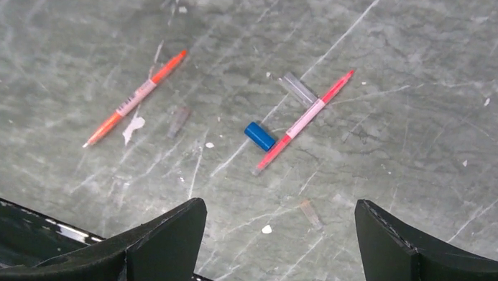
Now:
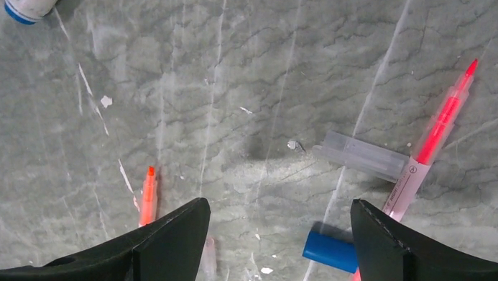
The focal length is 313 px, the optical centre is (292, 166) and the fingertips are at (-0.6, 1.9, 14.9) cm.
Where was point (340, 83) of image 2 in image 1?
[302, 57]
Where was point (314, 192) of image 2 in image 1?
[266, 103]
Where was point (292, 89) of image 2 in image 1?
[281, 50]
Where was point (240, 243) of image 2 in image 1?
[204, 120]
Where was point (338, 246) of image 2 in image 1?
[265, 137]
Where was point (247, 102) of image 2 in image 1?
[258, 46]
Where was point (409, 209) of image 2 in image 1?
[306, 128]
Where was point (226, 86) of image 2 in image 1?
[253, 34]
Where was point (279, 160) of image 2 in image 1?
[258, 79]
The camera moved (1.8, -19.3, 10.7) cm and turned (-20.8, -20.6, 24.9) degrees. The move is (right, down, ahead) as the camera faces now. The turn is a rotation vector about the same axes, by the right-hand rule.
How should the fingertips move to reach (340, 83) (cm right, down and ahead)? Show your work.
Same point in image 1: (302, 57)
Lens distortion: small
Without the rotation = (302, 57) rotated by (20.8, 20.6, -24.9) degrees = (342, -125)
Shift in y = -125 - 83 = -208 px
Pixels from centre = -125 - 166 = -291 px
Depth = (focal length * move down - pixels from centre * move ahead) / shift = (313 * (-19.3) - (-291) * 10.7) / (-208) = (-6040.9 - (-3113.7)) / (-208) = -2927.2 / (-208) = 14.1 cm
Right of the camera = (x - centre x) * depth / focal length = (340 - 292) * 14.1 / 313 = 2.2 cm
Down from the camera = (y - centre y) * depth / focal length = (83 - 166) * 14.1 / 313 = -3.7 cm
Offset = (right, down, depth) - fingertips = (2.2, -3.7, 14.1) - (-0.6, 1.9, 14.9) = (2.8, -5.6, -0.8) cm
Between the fingers? no
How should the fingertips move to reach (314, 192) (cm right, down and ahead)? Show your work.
Same point in image 1: (266, 103)
Lens distortion: small
Without the rotation = (266, 103) rotated by (20.8, 20.6, -24.9) degrees = (326, -37)
Shift in y = -37 - 192 = -229 px
Pixels from centre = -37 - 166 = -203 px
Depth = (focal length * move down - pixels from centre * move ahead) / shift = (313 * (-19.3) - (-203) * 10.7) / (-229) = (-6040.9 - (-2172.1)) / (-229) = -3868.8 / (-229) = 16.9 cm
Right of the camera = (x - centre x) * depth / focal length = (314 - 292) * 16.9 / 313 = 1.2 cm
Down from the camera = (y - centre y) * depth / focal length = (192 - 166) * 16.9 / 313 = 1.4 cm
Offset = (right, down, depth) - fingertips = (1.2, 1.4, 16.9) - (-0.6, 1.9, 14.9) = (1.8, -0.5, 2.0) cm
Between the fingers? no
